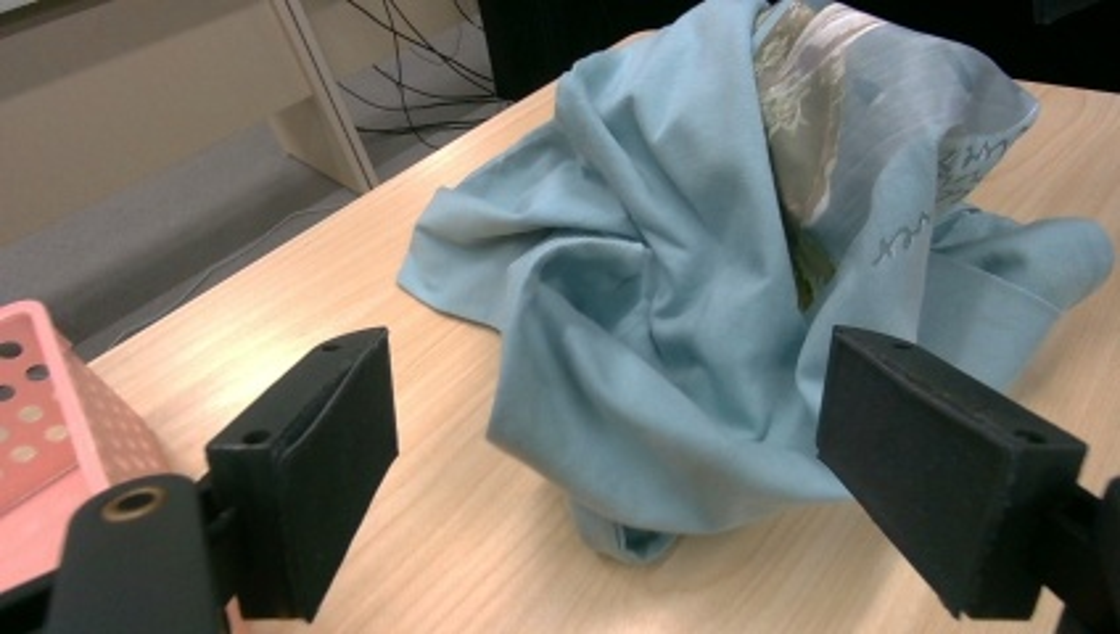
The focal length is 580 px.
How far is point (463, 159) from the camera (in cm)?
45.4
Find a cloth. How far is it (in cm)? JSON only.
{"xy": [730, 212], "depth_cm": 21.3}
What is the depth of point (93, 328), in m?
1.533
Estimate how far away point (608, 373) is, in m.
0.174
